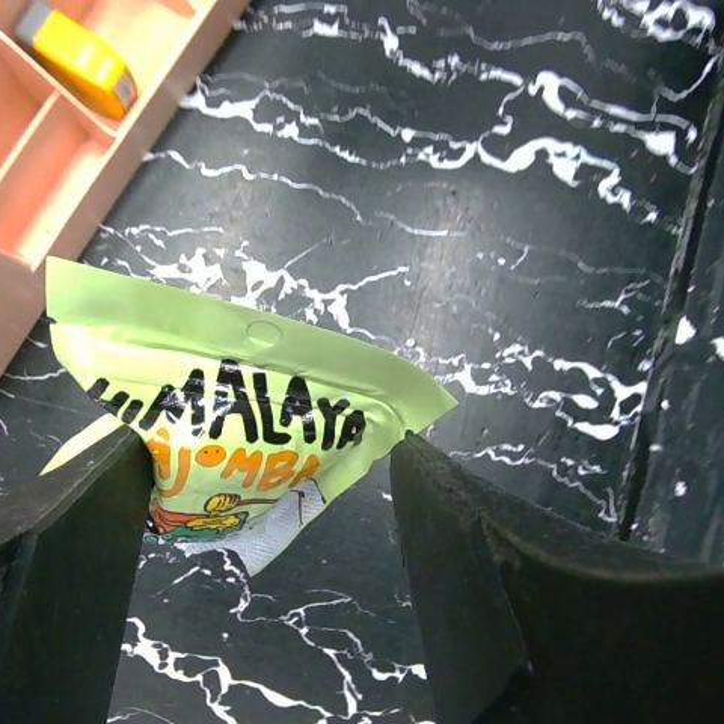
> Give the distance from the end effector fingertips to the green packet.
Approx. 2.1 cm.
